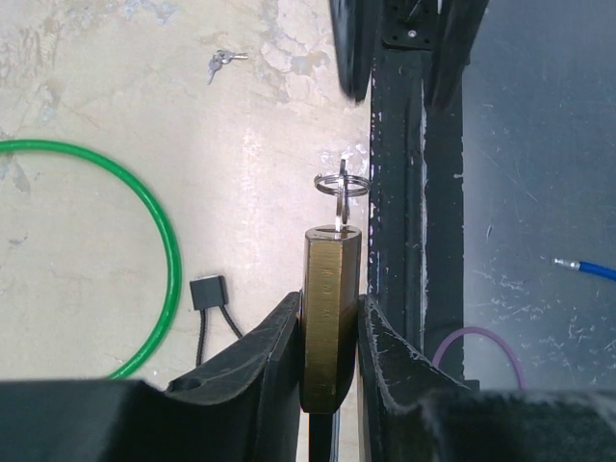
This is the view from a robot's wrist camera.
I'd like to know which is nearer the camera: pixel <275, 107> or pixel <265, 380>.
pixel <265, 380>
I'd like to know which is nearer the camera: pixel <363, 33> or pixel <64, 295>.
pixel <363, 33>
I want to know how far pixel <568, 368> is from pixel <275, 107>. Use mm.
approximately 458mm
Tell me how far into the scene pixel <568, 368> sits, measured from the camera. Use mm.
approximately 449mm
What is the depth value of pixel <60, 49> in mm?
approximately 490mm
